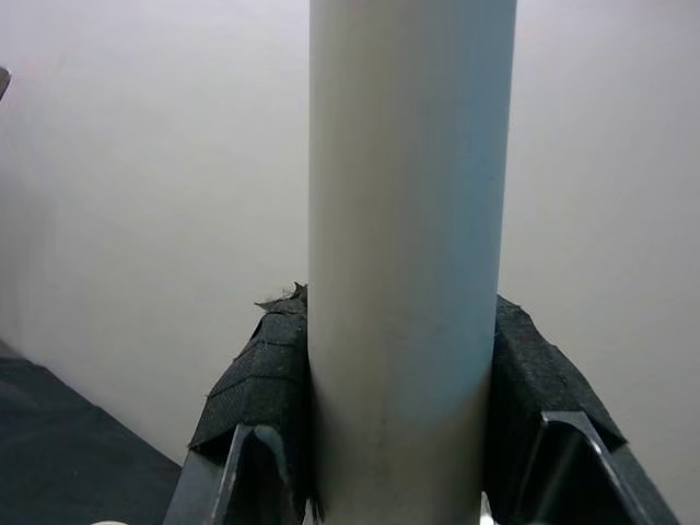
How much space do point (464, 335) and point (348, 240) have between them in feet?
0.073

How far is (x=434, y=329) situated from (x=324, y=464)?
0.100 ft

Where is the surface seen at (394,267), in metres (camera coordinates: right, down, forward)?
(0.006, 0.001, 0.062)

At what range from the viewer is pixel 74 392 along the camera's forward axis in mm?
624

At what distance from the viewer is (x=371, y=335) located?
0.208 feet

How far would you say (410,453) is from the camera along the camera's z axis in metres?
0.066

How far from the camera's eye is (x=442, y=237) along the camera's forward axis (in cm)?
6.2

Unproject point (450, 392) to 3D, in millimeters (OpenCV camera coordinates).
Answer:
(14, 19, 66)

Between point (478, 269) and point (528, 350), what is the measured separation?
0.055 ft

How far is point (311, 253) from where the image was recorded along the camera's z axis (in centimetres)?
7.0

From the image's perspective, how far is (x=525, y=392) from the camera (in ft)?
0.205

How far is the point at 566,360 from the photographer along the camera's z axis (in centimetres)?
7.0

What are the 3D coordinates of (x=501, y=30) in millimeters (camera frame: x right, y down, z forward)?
(21, -33, 62)

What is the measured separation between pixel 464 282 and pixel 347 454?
3.2cm

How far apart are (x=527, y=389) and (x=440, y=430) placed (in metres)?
0.014

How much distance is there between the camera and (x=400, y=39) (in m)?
0.058

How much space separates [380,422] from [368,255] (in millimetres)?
25

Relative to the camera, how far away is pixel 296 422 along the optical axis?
6.7 centimetres
